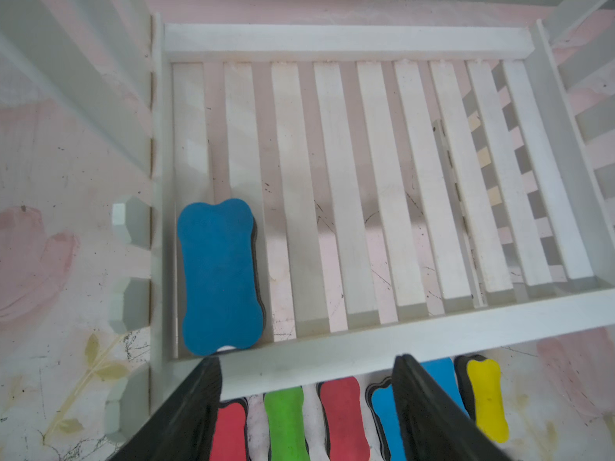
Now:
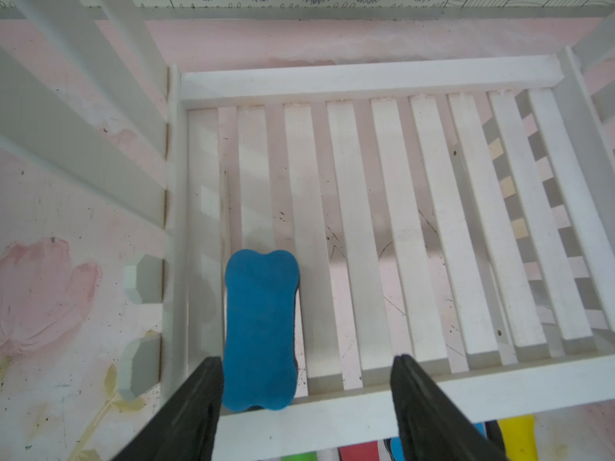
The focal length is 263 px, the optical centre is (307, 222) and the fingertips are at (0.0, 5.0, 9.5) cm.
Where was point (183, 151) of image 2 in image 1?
[168, 103]
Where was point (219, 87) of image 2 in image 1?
[205, 40]
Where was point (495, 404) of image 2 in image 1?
[466, 339]
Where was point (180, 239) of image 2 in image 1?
[167, 189]
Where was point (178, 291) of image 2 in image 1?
[166, 239]
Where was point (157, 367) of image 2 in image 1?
[147, 309]
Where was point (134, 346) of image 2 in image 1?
[124, 282]
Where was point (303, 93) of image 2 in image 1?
[290, 50]
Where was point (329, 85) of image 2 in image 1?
[316, 44]
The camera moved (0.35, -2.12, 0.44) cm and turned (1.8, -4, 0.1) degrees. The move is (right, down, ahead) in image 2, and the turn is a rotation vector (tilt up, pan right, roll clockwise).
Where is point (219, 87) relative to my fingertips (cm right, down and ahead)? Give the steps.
Same point in image 1: (205, 40)
Lens distortion: small, but non-square pixels can throw off triangulation
Estimated depth: about 17.1 cm
Right of the camera: about -5.7 cm
Down from the camera: about -8.3 cm
Offset = (right, down, depth) - fingertips = (-5.7, -8.3, 17.1) - (0.0, 5.0, 9.5) = (-5.7, -13.3, 7.6) cm
Would closing now pinch that exact spot? no
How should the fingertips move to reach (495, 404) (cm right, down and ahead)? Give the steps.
Same point in image 1: (466, 339)
Lens distortion: small
Corrected for the turn = (466, 339) rotated by (-1.8, 4, -0.1) degrees = (495, 355)
Disparity in y = 355 - 404 = -49 px
Pixels from centre = 355 - 222 = 133 px
Depth = (focal length * move down - pixels from centre * move ahead) / disparity = (263 * (-2.12) - 133 * 0.44) / (-49) = (-557.56 - 58.52) / (-49) = -616.08 / (-49) = 12.6 cm
Right of the camera: about 9.1 cm
Down from the camera: about 8.2 cm
Offset = (right, down, depth) - fingertips = (9.1, 8.2, 12.6) - (0.0, 5.0, 9.5) = (9.1, 3.2, 3.1) cm
Would closing now pinch that exact spot? no
